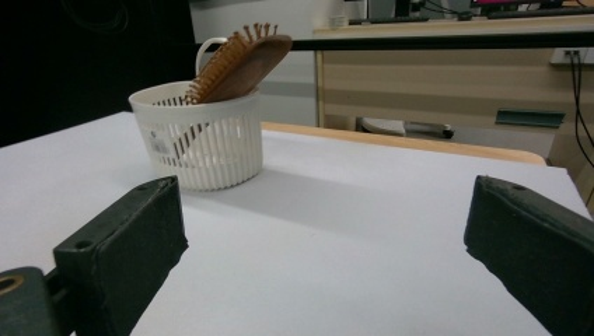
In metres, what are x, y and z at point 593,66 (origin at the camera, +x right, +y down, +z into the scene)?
(1.031, -0.352, 1.053)

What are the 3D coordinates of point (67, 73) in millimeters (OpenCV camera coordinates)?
(-983, -407, 1301)

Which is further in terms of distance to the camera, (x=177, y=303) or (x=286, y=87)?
(x=286, y=87)

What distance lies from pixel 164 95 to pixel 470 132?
154.7cm

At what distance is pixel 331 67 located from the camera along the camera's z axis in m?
1.480

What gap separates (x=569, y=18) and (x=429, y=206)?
1.197 meters

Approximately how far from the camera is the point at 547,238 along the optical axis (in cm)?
6.8

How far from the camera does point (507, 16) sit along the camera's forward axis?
1.306 m

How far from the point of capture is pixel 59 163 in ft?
1.475

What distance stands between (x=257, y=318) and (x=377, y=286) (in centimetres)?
8.4

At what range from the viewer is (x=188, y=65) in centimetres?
153.8

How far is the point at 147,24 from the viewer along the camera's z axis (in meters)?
1.439

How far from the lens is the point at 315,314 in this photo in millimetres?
193

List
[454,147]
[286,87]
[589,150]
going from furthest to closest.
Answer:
1. [286,87]
2. [589,150]
3. [454,147]

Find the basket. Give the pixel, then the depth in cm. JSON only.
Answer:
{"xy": [205, 144], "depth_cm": 31.7}

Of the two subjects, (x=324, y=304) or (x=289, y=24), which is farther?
(x=289, y=24)

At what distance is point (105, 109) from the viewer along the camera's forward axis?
1449 millimetres

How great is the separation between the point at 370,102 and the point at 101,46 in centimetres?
128.1
